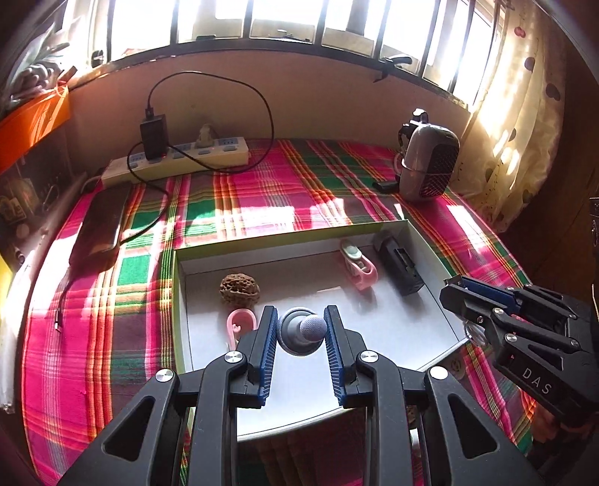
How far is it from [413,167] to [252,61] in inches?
13.58

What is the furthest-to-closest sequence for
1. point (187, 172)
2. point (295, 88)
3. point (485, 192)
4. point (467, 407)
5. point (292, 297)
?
point (485, 192) > point (295, 88) > point (187, 172) > point (292, 297) > point (467, 407)

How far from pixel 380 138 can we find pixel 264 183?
14.83 inches

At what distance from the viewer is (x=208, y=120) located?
0.374 m

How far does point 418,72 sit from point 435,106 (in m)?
0.112

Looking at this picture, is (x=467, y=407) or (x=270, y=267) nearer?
(x=467, y=407)

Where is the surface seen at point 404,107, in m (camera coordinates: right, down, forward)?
(0.263, -0.367, 0.447)

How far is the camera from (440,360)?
135 millimetres

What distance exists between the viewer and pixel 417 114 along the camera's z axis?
0.944ft

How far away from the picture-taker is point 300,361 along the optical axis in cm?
16.1

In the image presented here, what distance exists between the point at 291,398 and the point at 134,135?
50.7 cm

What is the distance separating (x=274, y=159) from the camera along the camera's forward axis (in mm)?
376

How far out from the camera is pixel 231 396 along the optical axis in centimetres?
6.5

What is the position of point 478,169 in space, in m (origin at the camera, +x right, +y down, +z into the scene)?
(0.582, -0.277, 0.547)

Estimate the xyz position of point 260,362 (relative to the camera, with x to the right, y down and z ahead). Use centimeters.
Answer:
(-1.4, 3.9, 7.6)

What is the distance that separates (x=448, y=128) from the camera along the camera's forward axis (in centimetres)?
51.6

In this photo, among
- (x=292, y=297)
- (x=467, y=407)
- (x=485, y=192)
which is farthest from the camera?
(x=485, y=192)

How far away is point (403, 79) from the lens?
38.7 centimetres

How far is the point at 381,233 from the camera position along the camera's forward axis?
24.2 centimetres

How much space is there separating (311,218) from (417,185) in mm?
182

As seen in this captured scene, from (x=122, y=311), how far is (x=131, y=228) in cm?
11.4

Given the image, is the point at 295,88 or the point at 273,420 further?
the point at 295,88

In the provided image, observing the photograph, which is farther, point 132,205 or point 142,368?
point 132,205
